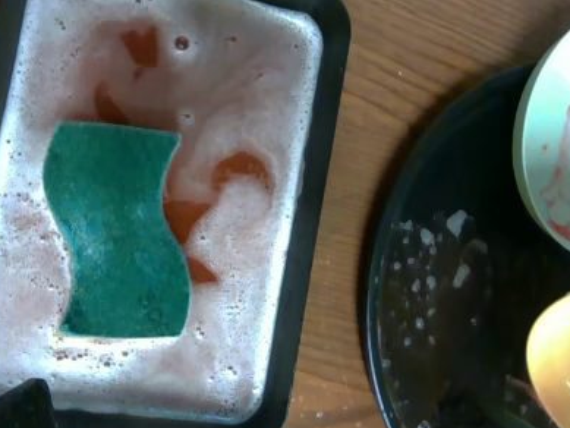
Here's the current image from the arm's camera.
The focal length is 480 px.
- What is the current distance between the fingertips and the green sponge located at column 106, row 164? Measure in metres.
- 0.188 m
